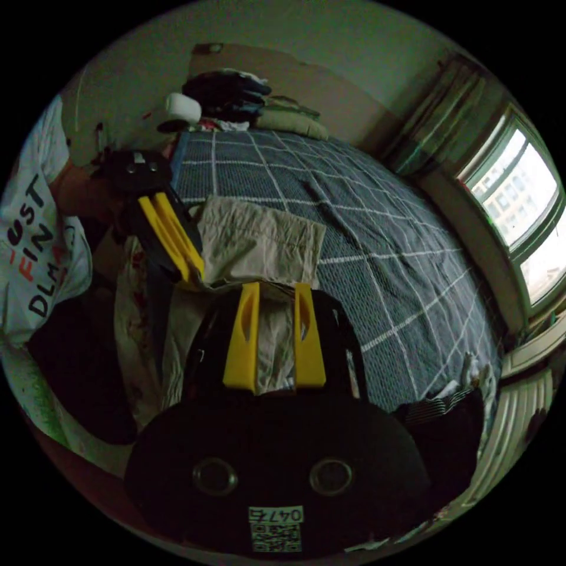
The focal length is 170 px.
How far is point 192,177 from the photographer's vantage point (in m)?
0.321

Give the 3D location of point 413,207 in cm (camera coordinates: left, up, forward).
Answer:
(-79.7, 48.6, 77.5)

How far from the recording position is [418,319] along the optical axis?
1.142 feet

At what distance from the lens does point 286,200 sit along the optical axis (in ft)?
1.252

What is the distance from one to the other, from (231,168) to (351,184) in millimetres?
459

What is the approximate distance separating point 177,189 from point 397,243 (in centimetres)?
64.9

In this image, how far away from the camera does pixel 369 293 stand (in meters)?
0.332

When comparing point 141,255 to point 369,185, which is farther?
point 369,185

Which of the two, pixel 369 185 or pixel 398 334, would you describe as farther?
pixel 369 185

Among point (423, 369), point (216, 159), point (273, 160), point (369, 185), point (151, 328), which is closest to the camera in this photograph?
point (151, 328)

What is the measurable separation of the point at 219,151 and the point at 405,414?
0.819m

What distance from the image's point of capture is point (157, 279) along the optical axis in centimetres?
20.9

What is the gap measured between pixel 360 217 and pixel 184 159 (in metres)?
0.560

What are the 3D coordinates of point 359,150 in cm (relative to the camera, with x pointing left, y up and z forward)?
(-68.9, 122.9, 111.9)

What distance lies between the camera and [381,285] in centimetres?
35.6

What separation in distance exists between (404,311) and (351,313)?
179 mm

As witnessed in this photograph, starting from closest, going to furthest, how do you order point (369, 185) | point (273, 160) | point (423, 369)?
1. point (423, 369)
2. point (273, 160)
3. point (369, 185)

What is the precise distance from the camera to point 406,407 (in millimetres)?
214

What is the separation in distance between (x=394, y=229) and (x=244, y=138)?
69.1cm

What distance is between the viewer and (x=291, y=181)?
1.410ft

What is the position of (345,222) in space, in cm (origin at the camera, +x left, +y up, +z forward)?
(-16.7, 17.2, 41.4)

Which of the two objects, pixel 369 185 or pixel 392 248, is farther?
pixel 369 185

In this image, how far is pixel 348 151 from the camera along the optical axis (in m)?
0.909
